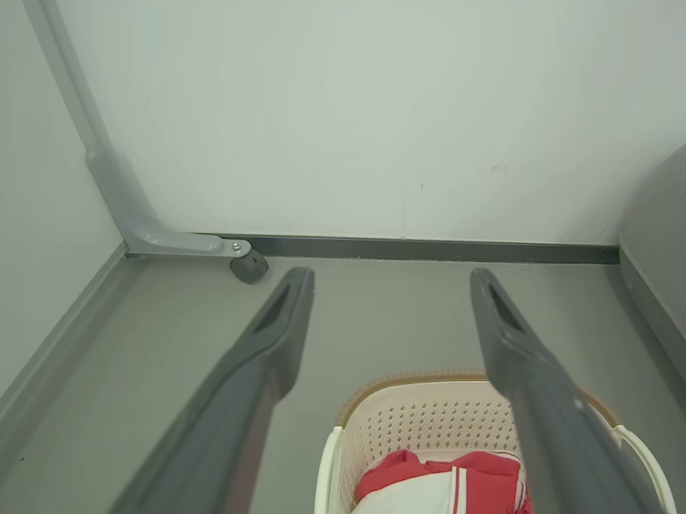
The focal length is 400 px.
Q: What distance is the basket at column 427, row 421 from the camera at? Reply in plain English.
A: Looking through the camera, the basket at column 427, row 421 is about 44.6 centimetres away.
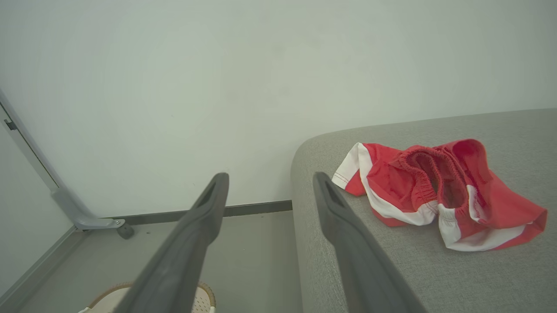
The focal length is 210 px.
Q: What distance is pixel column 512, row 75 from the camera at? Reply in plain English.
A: Looking through the camera, pixel column 512, row 75 is about 52.7 centimetres away.
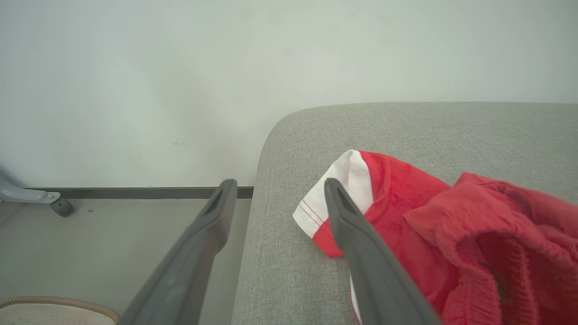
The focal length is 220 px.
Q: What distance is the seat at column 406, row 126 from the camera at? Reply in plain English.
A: Looking through the camera, the seat at column 406, row 126 is about 30.3 centimetres away.
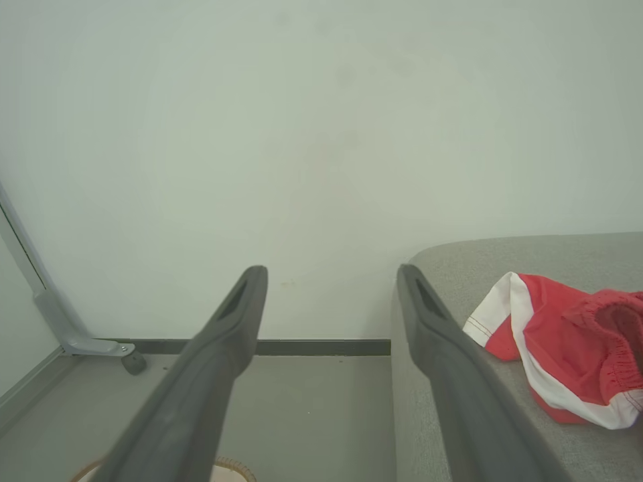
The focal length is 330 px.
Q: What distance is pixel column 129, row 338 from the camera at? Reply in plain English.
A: Looking through the camera, pixel column 129, row 338 is about 88.8 centimetres away.
